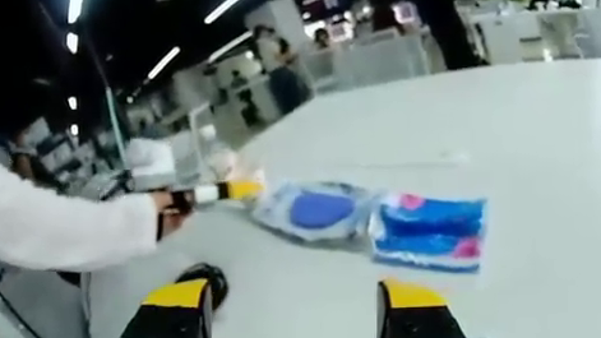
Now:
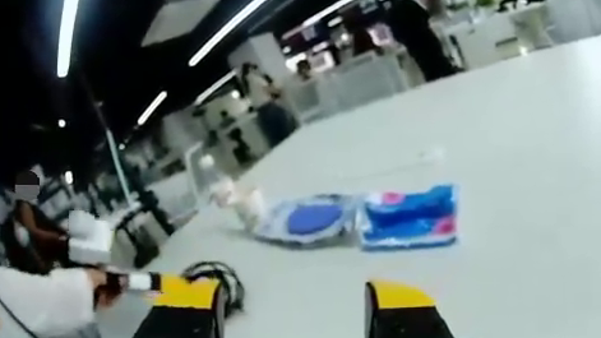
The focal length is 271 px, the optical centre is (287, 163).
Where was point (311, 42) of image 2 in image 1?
[332, 11]
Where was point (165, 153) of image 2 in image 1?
[172, 109]
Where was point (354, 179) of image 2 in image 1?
[368, 168]
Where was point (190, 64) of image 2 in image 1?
[206, 21]
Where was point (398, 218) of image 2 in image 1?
[417, 229]
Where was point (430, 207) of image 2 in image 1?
[454, 223]
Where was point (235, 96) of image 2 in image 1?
[249, 56]
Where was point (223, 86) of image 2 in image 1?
[238, 46]
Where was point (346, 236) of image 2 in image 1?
[356, 239]
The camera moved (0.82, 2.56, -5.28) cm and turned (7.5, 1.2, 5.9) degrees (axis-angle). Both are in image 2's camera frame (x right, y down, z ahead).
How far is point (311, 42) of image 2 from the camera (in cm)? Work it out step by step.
In image 1: (332, 11)
Lens distortion: too large to triangulate
Depth by eye ≈ 359.6 cm
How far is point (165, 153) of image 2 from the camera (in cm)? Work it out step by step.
In image 1: (172, 109)
Lens distortion: too large to triangulate
Depth by eye ≈ 475.3 cm
